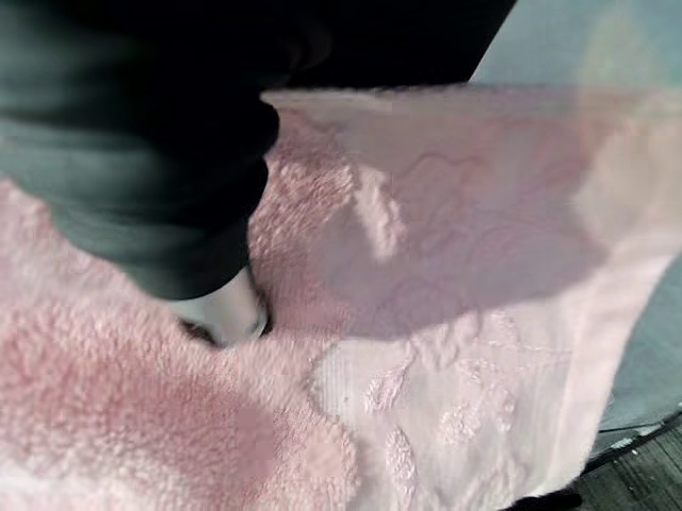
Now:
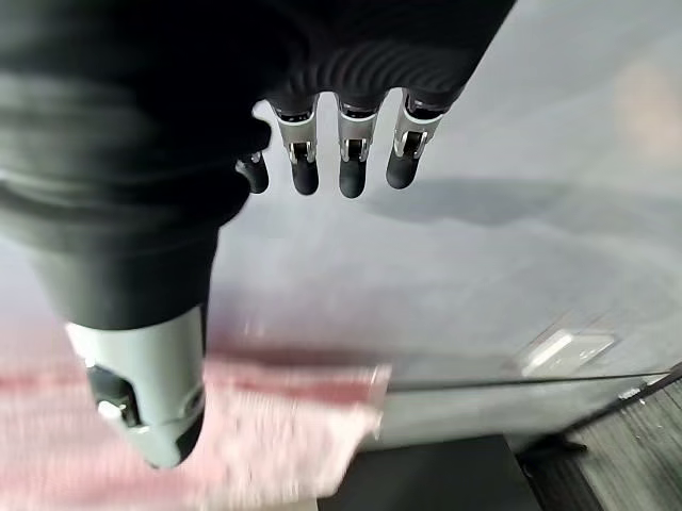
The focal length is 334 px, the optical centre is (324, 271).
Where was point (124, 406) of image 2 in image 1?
on the gripper
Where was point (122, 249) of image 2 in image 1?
on the gripper
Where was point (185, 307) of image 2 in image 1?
on the gripper
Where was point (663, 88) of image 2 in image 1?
out of view
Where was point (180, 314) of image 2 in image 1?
on the gripper
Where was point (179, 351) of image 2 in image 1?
on the gripper
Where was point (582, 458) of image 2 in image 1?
out of view
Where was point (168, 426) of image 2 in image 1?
moved
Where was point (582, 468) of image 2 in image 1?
out of view
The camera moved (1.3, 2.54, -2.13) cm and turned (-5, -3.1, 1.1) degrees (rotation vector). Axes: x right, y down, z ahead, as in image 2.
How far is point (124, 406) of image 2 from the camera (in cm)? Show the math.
Match in image 1: it moves with the camera, so can't triangulate
Depth ≈ 7.7 cm
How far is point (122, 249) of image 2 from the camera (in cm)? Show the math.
Match in image 1: it moves with the camera, so can't triangulate
Depth ≈ 5.7 cm
